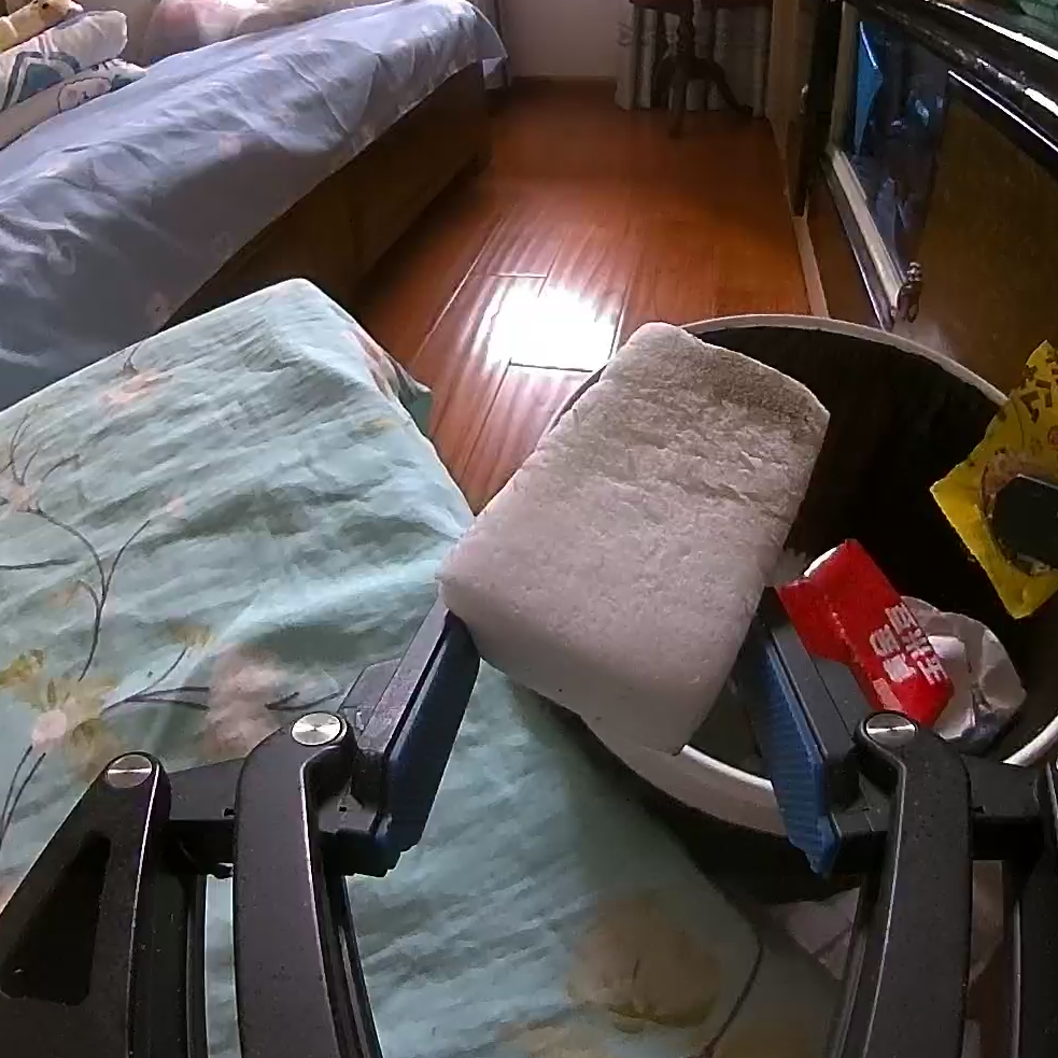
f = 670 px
Can you tell whether the white sponge is farther from the camera or closer to it than the red wrapper?
A) closer
B) farther
Answer: A)
Taking the red wrapper as the fixed target, in which direction, right or left, must the white sponge travel within the frame?
A) left
B) right
Answer: B)
Is the white sponge less than 10 cm wide?
A) No
B) Yes
Answer: B)
